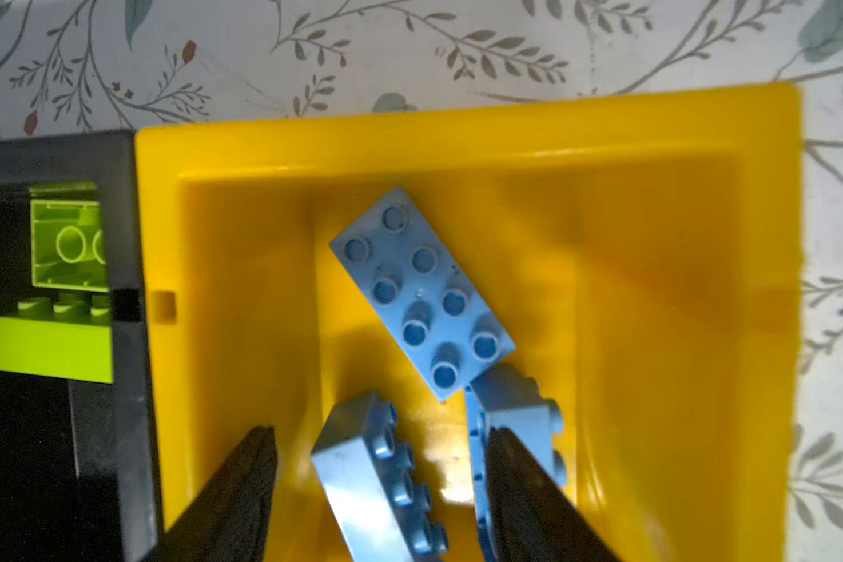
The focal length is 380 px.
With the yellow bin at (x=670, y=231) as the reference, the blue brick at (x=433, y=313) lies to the left in the picture.
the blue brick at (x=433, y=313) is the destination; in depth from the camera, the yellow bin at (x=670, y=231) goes farther
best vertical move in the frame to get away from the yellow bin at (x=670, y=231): down
